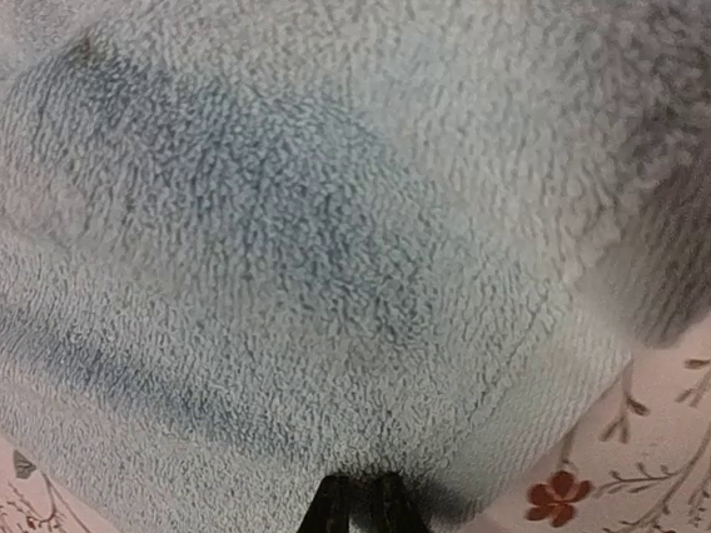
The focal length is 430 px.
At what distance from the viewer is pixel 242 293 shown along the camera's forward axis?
86mm

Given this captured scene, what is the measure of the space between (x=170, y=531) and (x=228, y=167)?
11.2 cm

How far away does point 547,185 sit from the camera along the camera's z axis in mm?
72

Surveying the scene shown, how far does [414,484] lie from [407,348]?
0.118ft

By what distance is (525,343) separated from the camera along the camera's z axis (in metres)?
0.078

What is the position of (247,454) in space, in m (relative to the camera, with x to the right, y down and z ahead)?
(-0.026, 0.046, 0.095)

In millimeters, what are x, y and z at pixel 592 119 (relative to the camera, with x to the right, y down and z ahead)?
(45, -28, 69)

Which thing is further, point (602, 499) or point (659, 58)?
point (602, 499)

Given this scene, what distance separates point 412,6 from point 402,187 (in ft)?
0.116

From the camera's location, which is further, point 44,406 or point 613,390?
point 44,406

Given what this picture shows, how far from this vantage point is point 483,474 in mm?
87

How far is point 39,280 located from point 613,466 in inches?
6.16

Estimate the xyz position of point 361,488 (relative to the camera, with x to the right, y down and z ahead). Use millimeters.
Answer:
(1, 53, 92)

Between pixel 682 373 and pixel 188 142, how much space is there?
0.397 feet

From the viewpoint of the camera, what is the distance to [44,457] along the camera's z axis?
0.364 feet

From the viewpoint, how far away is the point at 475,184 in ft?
0.247

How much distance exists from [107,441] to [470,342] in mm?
103

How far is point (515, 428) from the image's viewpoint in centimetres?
8.3

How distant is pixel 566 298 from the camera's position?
0.076 metres

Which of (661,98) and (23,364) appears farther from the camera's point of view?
(23,364)

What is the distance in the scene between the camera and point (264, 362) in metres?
0.088
